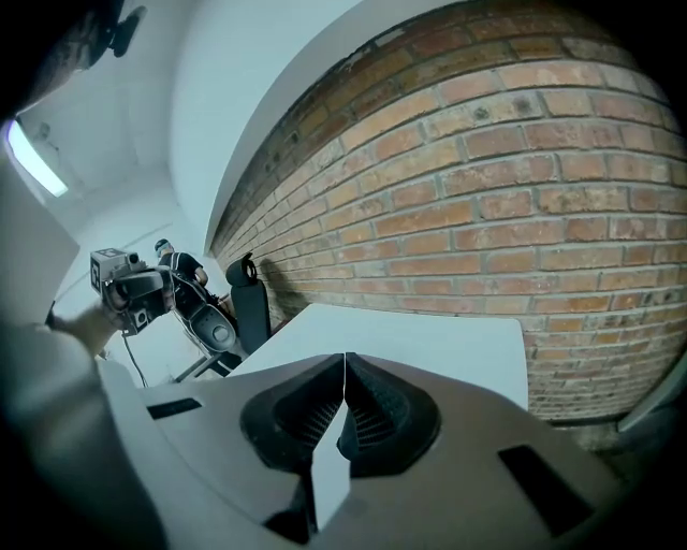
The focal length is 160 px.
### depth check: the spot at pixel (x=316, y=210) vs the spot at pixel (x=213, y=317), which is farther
the spot at pixel (x=213, y=317)

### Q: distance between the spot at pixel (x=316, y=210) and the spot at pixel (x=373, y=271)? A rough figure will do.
approximately 27 cm

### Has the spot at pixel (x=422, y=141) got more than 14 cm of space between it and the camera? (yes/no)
yes

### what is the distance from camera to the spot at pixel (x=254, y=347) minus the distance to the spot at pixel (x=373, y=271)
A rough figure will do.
approximately 35 cm

